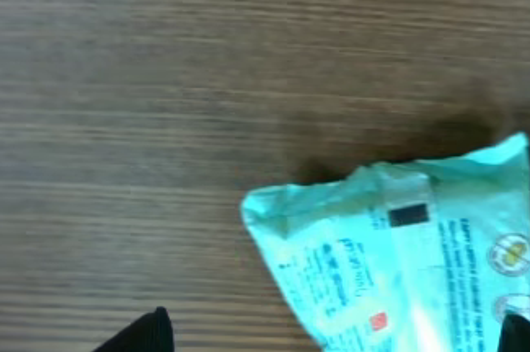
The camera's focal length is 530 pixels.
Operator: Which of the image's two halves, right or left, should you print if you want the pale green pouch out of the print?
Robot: left
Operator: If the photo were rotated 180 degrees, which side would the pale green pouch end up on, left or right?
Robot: left
